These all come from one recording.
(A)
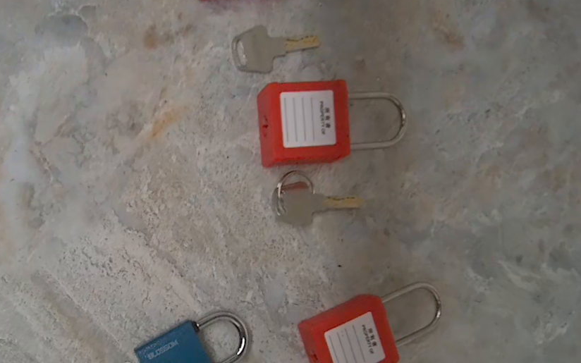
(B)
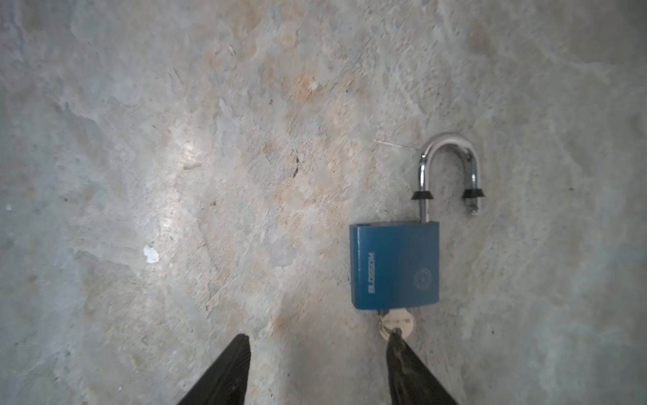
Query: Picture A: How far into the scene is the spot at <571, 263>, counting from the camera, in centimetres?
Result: roughly 35.8 centimeters
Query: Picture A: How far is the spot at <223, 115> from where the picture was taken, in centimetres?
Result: roughly 28.2 centimeters
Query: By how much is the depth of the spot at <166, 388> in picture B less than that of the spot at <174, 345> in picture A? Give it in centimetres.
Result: 11.8 centimeters
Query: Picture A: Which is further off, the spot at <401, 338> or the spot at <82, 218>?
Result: the spot at <401, 338>
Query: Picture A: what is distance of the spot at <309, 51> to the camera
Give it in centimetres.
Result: roughly 30.8 centimeters
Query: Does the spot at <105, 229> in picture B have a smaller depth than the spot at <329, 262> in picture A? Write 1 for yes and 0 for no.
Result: 1
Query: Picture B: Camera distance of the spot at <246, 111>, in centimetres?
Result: roughly 11.4 centimeters
